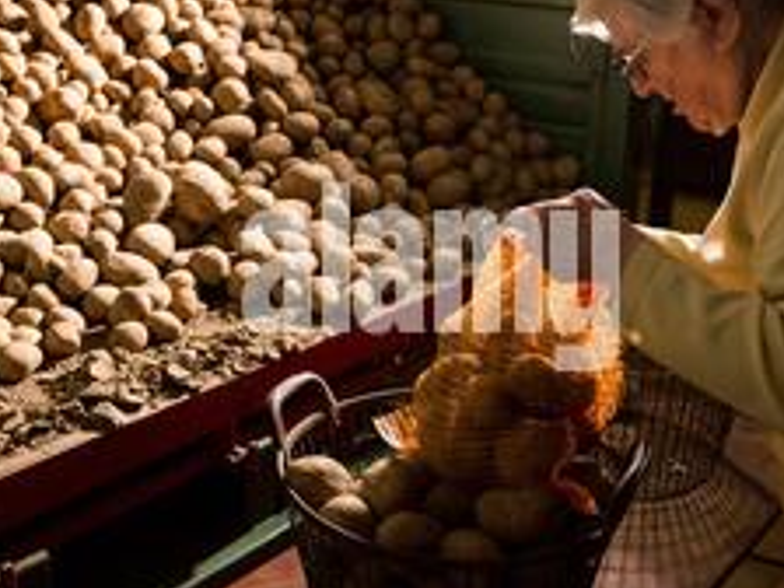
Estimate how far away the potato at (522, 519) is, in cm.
141.6
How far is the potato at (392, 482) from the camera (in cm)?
149.7
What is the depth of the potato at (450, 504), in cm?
147.7
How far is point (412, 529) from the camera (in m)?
1.392
